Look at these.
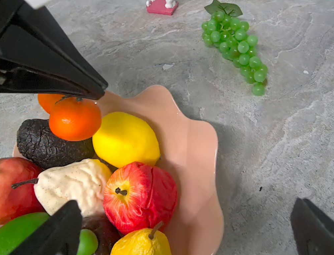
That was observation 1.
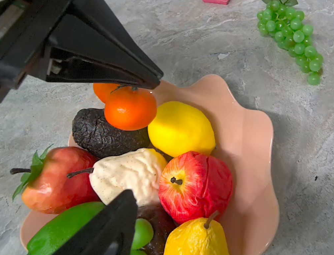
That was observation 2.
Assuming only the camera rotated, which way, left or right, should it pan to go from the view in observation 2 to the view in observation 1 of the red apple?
right

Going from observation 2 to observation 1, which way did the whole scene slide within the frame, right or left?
left

